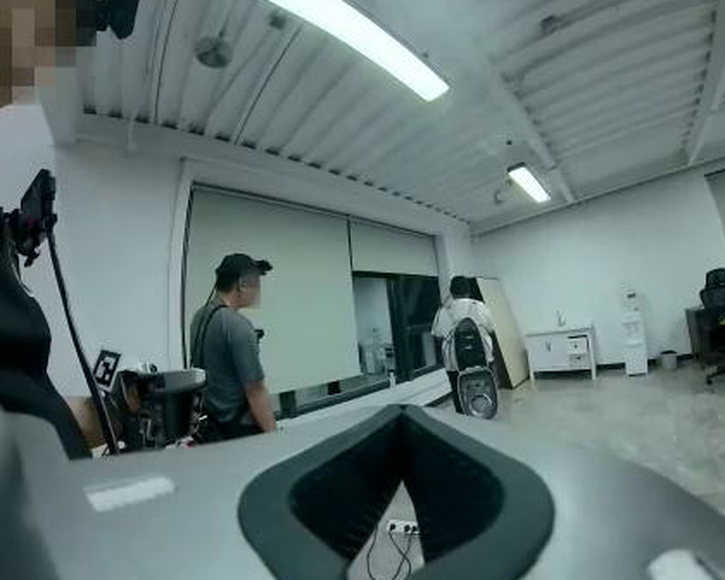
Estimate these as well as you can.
The z-distance from the camera to the surface at (285, 242) is 2.83 m.
Measured from the camera, the surface at (532, 325) is 4.04 m away.
Along the camera's viewing axis, the surface at (537, 309) is 3.98 m out.
